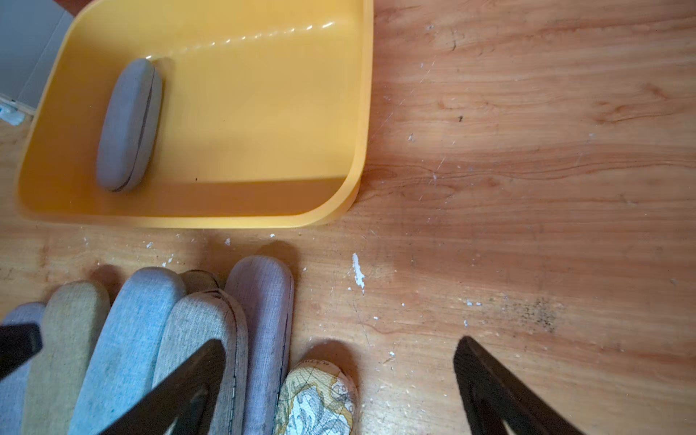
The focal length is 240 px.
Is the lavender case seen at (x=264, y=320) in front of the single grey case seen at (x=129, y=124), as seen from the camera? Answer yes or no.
yes
